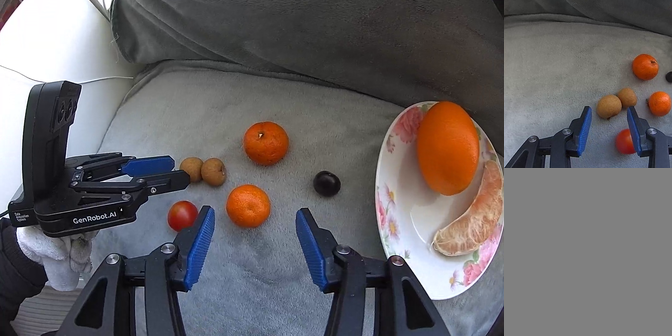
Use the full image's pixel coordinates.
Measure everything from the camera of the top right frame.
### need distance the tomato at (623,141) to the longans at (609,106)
5 cm

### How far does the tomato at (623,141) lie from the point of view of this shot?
12 cm

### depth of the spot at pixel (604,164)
12 cm

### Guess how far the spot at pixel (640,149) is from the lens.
6 cm

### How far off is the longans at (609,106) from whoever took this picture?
13 cm

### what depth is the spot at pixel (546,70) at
15 cm

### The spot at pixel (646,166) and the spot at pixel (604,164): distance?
6 cm

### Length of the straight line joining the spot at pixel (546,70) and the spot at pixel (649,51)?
18 cm

